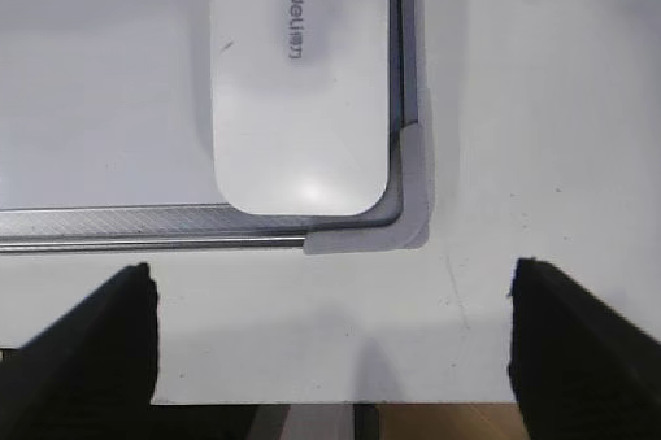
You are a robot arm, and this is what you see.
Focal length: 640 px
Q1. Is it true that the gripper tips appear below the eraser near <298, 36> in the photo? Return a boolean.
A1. true

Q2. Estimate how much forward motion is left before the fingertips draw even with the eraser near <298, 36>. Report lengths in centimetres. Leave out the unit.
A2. 11.5

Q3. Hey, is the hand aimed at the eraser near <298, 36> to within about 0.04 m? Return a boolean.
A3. true

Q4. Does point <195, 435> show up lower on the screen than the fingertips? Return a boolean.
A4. true

